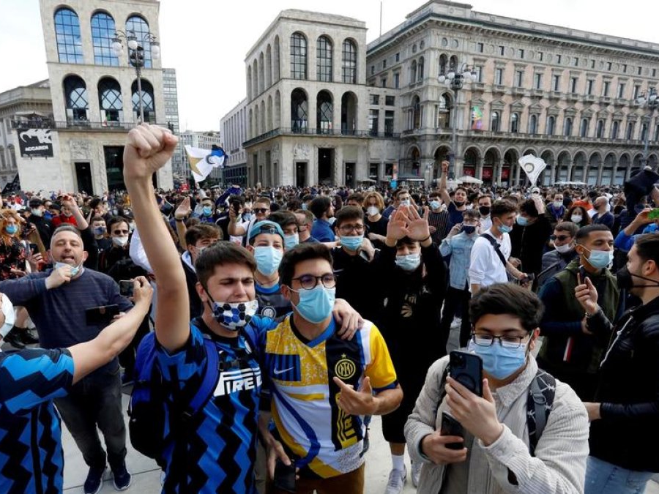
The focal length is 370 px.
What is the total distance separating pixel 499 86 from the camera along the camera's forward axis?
4618 cm

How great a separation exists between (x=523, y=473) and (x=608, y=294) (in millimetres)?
2584

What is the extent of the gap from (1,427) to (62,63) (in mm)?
39217

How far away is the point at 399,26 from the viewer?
150ft

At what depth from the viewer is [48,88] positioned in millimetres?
43568

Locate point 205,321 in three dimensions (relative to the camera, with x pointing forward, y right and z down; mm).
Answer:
(1793, -622, 371)

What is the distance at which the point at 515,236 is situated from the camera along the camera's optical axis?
6603 mm

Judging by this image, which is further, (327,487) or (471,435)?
(327,487)

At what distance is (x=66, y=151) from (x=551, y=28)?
57.1 m

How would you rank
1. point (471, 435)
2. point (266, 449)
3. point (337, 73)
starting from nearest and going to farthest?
point (471, 435) → point (266, 449) → point (337, 73)

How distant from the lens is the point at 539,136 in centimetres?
4942

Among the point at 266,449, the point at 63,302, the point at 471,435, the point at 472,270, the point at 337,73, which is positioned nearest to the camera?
the point at 471,435

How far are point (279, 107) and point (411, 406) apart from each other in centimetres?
4216

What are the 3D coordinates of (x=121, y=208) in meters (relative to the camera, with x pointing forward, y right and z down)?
(10.32, -6.10, -1.11)

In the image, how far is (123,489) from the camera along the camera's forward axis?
2.90 metres

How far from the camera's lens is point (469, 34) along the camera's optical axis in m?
43.1

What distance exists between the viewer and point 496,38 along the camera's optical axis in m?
45.1

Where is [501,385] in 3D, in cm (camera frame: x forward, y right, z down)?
(177, 78, 63)

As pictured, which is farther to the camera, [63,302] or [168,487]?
[63,302]

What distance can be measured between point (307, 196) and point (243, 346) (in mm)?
10644

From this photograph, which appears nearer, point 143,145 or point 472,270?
point 143,145

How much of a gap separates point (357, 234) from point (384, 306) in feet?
2.52

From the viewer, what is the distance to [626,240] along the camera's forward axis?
5813 millimetres
